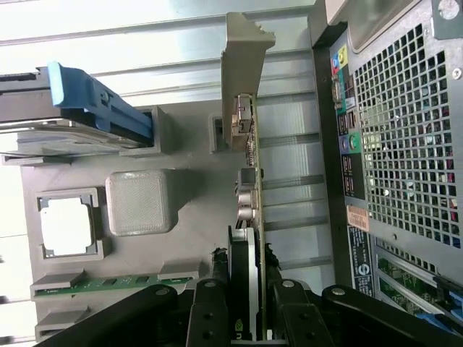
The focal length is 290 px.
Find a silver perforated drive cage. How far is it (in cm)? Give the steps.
Location: (402, 97)
Edges: (398, 38), (413, 232)
Apparent span = sqrt((413 - 398)^2 + (232 - 38)^2) = 195 px
Real span ≈ 11.2 cm
Depth = focal length * real span / apparent span = 290 * 11.2 / 195 = 16.7 cm
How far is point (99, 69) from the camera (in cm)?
26.8
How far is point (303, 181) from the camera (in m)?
0.274
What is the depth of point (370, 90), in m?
0.195
